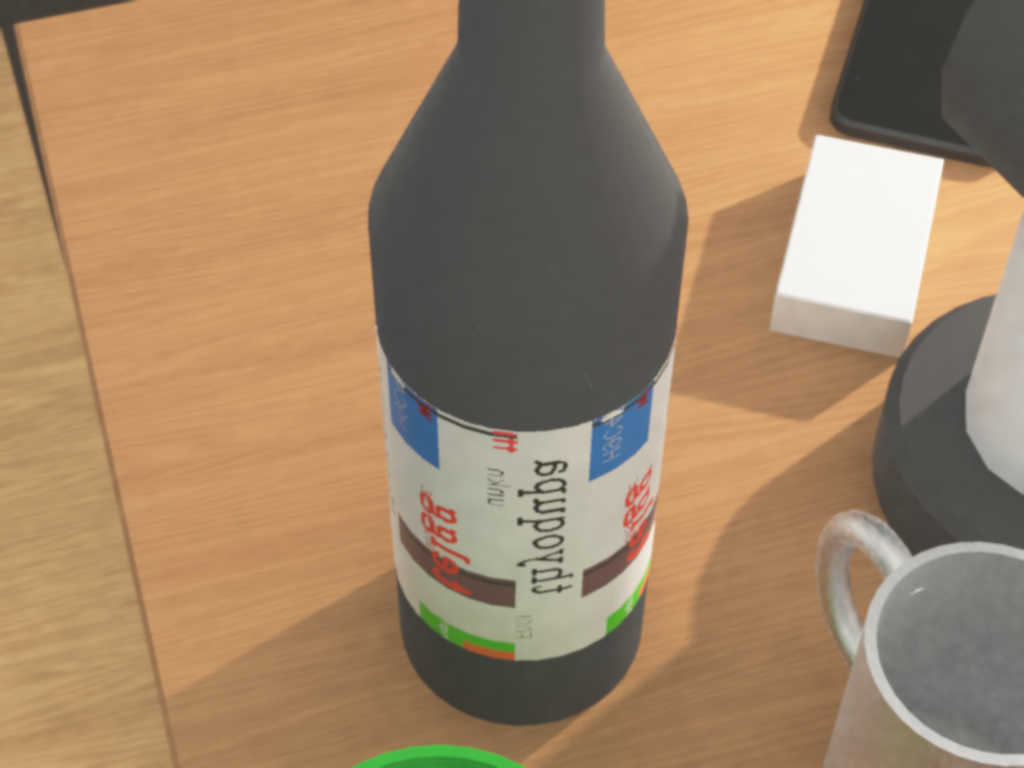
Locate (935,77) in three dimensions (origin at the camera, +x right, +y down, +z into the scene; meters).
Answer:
(0.163, -0.118, 0.742)

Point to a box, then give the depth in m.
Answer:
(857, 246), 0.672 m

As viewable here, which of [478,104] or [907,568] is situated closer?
[478,104]

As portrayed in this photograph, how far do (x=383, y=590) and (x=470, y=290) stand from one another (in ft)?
0.661

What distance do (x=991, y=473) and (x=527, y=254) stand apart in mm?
232

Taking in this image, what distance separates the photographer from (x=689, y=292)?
2.251 ft

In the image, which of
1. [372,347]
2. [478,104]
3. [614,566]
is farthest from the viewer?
[372,347]

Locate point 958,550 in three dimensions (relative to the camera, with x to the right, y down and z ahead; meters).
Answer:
(0.118, 0.044, 0.510)

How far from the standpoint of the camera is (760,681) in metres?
0.591

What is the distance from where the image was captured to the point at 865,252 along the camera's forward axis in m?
0.670

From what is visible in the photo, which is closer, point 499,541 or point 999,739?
point 499,541

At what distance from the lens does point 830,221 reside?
679 millimetres

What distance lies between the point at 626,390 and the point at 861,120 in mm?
301

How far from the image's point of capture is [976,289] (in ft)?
2.256

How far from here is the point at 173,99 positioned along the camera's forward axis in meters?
0.744

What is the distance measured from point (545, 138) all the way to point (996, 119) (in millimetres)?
151

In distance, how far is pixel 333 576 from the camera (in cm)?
61.3

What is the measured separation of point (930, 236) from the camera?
27.67 inches
